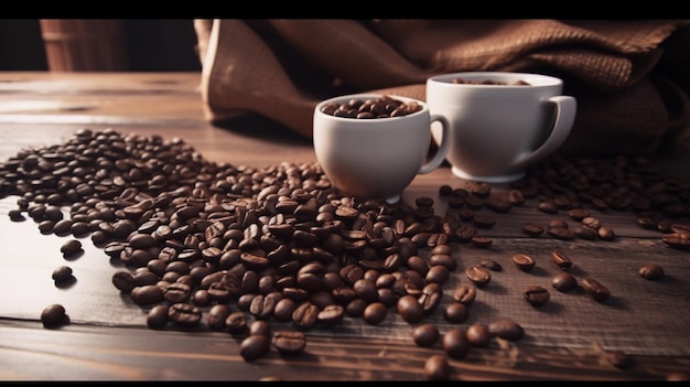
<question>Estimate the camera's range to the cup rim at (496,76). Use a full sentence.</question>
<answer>Seen from the camera, the cup rim at (496,76) lies at a depth of 19.0 in.</answer>
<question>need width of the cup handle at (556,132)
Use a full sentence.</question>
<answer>The cup handle at (556,132) has a width of 1.0 in.</answer>
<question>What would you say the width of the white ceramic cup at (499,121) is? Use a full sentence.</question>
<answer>The physical width of the white ceramic cup at (499,121) comes out to 3.4 in.</answer>
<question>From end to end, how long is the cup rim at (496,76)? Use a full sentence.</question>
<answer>A ruler laid along the cup rim at (496,76) would read about 3.4 in.</answer>
